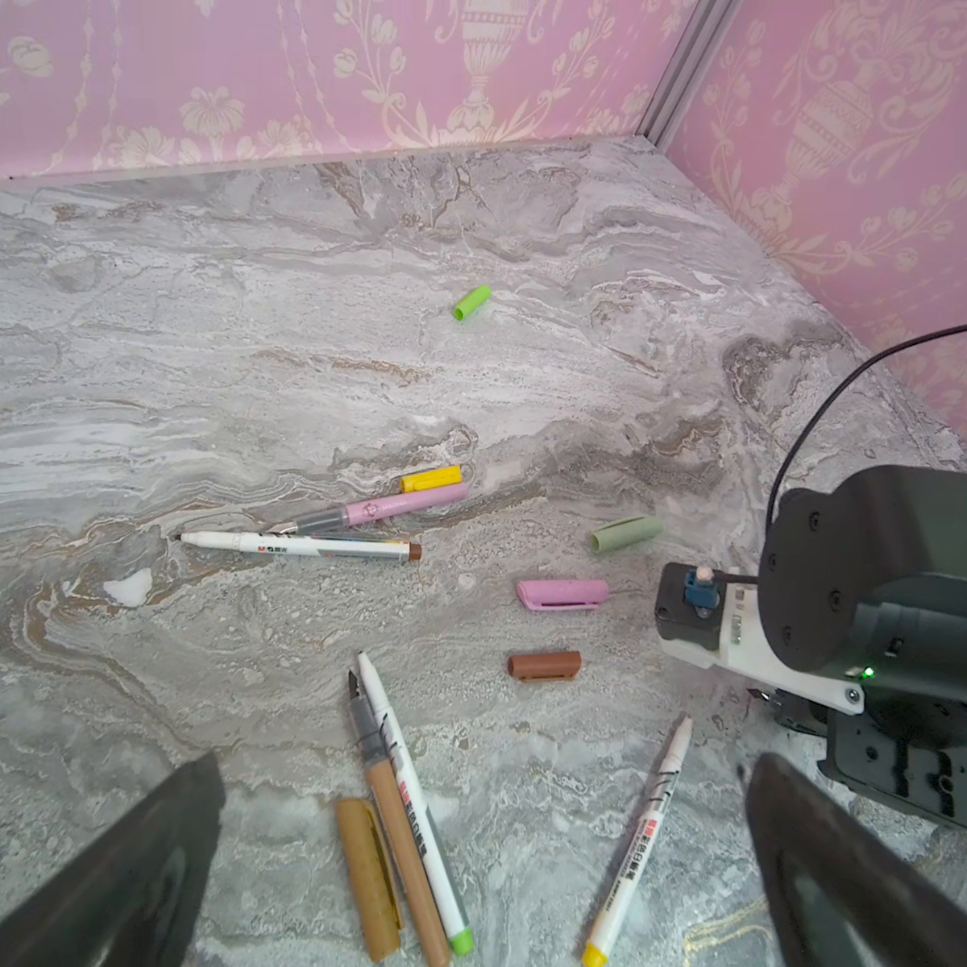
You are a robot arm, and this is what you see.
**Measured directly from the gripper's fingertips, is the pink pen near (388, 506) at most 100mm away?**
No

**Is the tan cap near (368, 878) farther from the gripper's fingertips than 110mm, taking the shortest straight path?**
Yes

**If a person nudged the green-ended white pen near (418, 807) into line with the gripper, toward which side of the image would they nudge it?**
right

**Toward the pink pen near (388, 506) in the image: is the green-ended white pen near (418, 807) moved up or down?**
up

